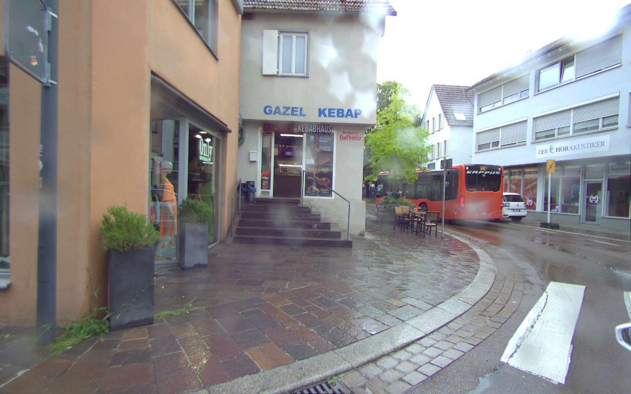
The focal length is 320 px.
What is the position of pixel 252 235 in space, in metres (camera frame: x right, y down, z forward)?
(-1.70, 0.90, 8.41)

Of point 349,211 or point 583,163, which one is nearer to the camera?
point 349,211

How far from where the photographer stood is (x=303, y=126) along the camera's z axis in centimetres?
1032

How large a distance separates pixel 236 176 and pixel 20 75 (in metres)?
7.43

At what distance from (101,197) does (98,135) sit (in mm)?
631

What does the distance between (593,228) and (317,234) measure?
14.1 metres

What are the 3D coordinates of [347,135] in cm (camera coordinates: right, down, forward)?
(94, -197, 1039)

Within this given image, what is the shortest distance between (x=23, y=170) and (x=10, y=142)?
0.30 m

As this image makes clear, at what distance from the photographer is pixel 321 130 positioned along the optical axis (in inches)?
409

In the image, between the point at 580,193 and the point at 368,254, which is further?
the point at 580,193

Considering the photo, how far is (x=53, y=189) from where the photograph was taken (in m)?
3.24

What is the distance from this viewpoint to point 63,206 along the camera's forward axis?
3.27m

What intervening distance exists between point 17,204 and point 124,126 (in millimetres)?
1301

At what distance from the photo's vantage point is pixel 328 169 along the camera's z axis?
10.4 m

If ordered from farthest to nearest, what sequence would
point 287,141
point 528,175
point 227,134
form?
point 528,175 > point 287,141 > point 227,134

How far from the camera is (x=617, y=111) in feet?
47.6

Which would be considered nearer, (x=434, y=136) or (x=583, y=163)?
(x=583, y=163)

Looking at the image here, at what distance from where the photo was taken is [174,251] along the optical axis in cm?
594

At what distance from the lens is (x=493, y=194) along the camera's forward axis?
16.0 metres

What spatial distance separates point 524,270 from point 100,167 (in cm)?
782

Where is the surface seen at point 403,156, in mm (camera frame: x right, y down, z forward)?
(4263, -2060, 16164)

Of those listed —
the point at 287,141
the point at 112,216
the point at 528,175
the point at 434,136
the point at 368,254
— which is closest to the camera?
the point at 112,216

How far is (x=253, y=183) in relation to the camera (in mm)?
10416
